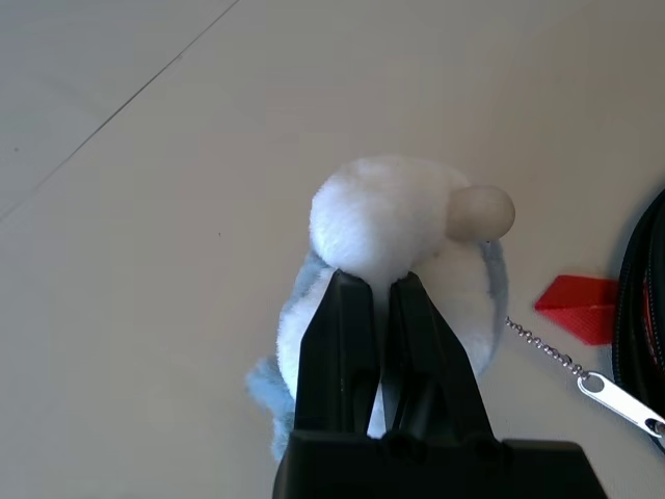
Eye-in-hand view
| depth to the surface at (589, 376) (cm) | 15.9 |
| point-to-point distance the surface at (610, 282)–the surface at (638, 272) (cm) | 1.0 |
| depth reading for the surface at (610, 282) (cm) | 16.8 |
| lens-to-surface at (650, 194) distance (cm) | 17.8 |
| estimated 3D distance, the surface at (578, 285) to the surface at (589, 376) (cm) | 3.7 |
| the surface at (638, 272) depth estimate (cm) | 16.4 |
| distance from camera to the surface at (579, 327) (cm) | 16.6 |
